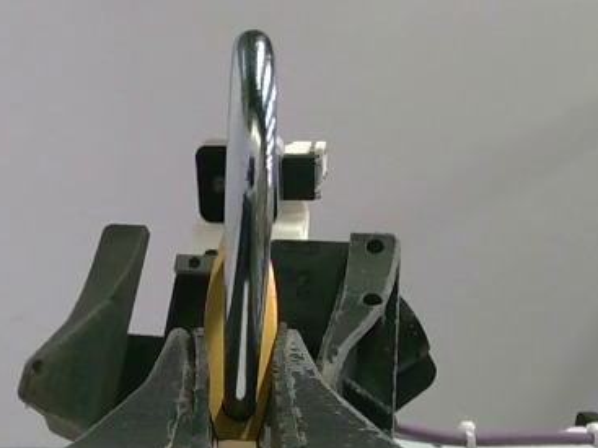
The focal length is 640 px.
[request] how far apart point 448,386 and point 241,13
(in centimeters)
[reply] 48.6cm
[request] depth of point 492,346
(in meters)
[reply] 0.747m from the camera.
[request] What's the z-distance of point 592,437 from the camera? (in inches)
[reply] The camera is 17.4in from point 592,437.
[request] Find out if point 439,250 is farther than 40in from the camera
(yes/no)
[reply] no
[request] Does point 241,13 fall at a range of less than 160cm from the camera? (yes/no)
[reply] yes
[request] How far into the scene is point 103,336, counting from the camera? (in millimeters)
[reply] 243mm or so.
